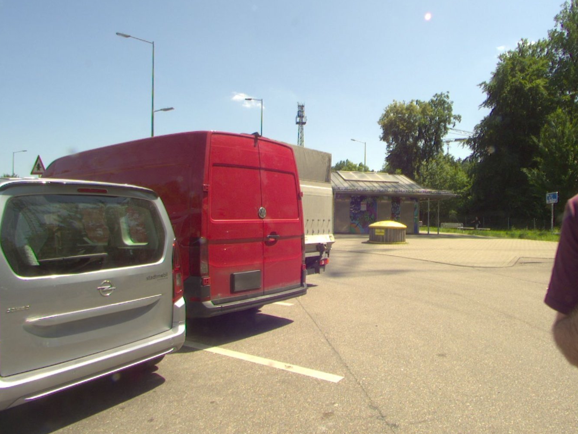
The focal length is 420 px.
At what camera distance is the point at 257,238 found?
550 centimetres

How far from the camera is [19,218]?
311cm

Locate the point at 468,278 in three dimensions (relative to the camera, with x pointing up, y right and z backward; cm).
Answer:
(-147, 442, -1001)

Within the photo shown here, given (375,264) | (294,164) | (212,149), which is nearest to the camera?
(212,149)

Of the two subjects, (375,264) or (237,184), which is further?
(375,264)

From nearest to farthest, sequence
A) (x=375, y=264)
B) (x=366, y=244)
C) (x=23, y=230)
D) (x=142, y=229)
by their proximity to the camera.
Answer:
(x=23, y=230), (x=142, y=229), (x=375, y=264), (x=366, y=244)

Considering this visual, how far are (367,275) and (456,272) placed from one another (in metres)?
2.57

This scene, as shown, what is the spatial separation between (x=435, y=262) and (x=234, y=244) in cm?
1019

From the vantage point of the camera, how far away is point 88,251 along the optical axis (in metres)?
3.36

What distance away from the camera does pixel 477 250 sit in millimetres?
17327

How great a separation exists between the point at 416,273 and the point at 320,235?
3.65 meters

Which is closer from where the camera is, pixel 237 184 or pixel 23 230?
pixel 23 230

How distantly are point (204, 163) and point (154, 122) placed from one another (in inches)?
980

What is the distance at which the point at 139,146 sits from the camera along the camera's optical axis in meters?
6.03

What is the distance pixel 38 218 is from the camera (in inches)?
134

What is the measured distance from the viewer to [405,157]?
6525 cm

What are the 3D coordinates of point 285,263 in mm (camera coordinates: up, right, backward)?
(-621, -37, -5893)

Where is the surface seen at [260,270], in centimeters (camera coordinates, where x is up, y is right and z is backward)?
(-66, -36, -547)

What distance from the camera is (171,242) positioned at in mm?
4112

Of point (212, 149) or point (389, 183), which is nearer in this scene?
point (212, 149)

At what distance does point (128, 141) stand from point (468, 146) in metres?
51.1

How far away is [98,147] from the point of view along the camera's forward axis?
6.86 metres

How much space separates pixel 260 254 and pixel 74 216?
2.41 meters
